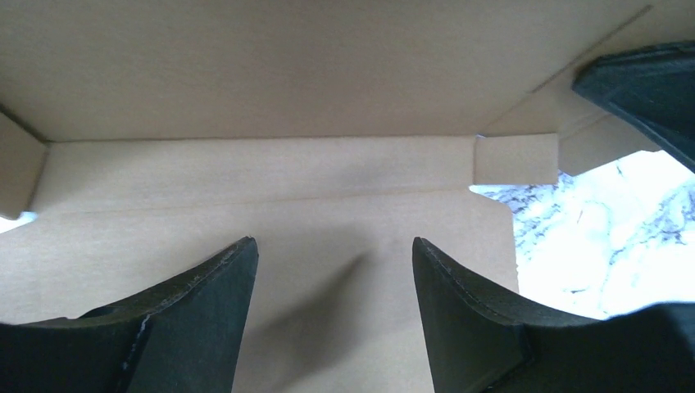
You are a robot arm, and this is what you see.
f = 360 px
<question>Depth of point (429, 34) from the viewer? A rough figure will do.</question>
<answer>102 mm</answer>
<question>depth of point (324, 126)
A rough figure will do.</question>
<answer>150 mm</answer>
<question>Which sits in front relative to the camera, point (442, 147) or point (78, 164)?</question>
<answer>Point (78, 164)</answer>
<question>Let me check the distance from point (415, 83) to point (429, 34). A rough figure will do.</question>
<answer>26 mm</answer>
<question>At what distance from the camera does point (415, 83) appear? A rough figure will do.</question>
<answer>127 mm</answer>
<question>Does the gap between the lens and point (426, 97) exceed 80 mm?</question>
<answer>Yes</answer>
